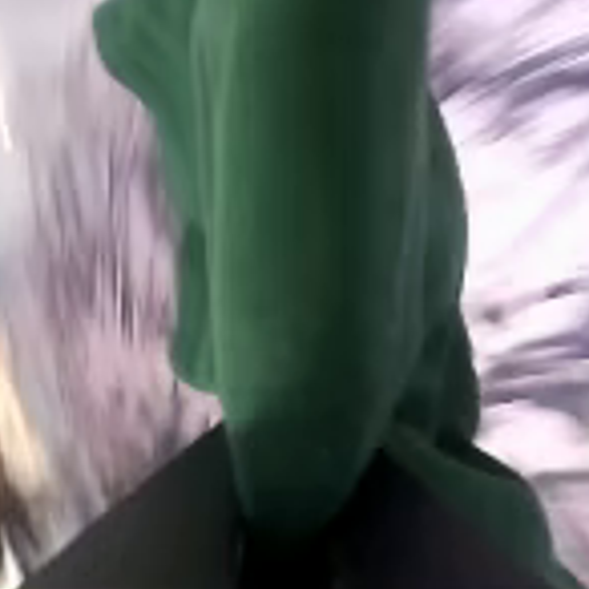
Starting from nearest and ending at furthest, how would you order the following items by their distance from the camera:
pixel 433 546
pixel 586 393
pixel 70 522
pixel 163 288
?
pixel 433 546 → pixel 586 393 → pixel 163 288 → pixel 70 522

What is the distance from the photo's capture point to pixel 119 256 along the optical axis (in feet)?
1.847

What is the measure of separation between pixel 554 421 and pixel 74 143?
1.221 feet

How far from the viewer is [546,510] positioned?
316mm

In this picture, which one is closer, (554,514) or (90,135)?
(554,514)

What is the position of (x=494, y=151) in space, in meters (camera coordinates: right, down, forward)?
(0.063, -0.046, 0.298)

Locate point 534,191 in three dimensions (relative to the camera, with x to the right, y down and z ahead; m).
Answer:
(0.074, -0.032, 0.288)

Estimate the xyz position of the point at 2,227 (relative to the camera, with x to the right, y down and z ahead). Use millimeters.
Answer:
(-228, -52, 715)

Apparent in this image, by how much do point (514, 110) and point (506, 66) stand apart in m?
0.014

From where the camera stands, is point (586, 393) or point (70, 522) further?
point (70, 522)

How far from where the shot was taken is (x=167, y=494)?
0.397ft

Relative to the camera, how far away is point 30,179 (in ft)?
2.108

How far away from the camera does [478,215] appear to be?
309 millimetres

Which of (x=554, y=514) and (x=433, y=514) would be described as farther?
(x=554, y=514)

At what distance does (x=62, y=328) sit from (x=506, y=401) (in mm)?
419

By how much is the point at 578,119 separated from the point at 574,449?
0.105 meters

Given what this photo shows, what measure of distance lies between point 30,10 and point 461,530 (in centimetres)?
53.4

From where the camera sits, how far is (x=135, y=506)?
0.388ft

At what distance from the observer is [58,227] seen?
62.7 cm

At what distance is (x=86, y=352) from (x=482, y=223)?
395 mm

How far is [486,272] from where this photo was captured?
0.313m

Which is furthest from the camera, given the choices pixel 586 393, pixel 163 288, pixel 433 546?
pixel 163 288

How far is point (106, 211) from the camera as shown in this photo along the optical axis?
56.2 cm
